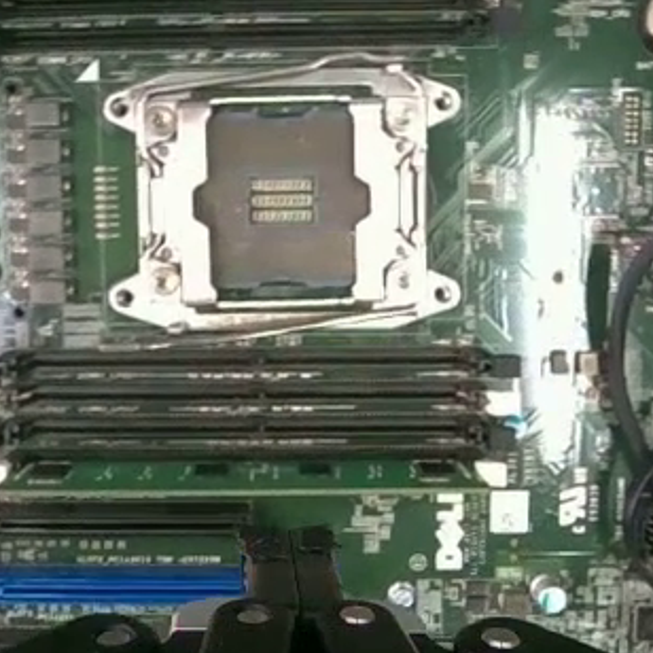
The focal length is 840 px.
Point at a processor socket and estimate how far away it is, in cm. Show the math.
Pixel: (283, 177)
Endpoints: (138, 197), (424, 191)
Apparent size = √((424 - 138)² + (197 - 191)²) = 286 px
Real size ≈ 8.4 cm
Distance from the camera = focal length × real size / apparent size = 840 × 8.4 / 286 = 24.7 cm
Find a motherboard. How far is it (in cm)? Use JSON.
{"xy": [193, 217], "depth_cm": 24.4}
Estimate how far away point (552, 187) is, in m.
0.245
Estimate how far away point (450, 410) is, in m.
0.248
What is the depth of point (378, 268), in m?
0.245
